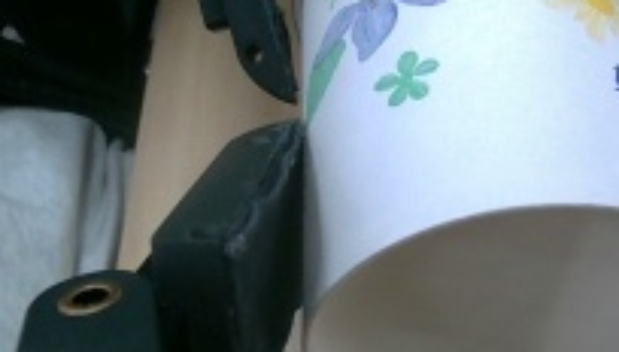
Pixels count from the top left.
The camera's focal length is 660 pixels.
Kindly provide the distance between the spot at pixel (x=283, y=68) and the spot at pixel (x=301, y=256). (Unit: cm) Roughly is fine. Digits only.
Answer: 5
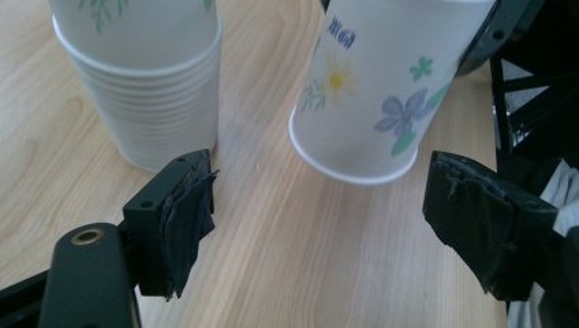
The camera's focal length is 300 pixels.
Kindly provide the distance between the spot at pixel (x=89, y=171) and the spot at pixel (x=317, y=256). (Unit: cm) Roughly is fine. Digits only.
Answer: 16
